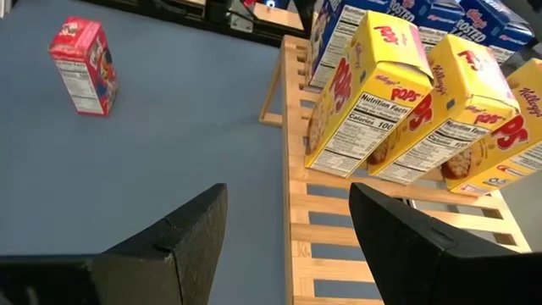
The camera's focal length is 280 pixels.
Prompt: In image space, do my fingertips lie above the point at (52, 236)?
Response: Yes.

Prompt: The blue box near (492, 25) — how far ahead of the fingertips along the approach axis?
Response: About 21.7cm, forward only.

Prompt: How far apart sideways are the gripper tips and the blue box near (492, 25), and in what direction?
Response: 22.4cm to the right, roughly.

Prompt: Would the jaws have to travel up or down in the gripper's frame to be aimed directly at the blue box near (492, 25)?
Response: Move up.

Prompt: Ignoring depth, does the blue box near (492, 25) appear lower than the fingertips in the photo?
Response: No.

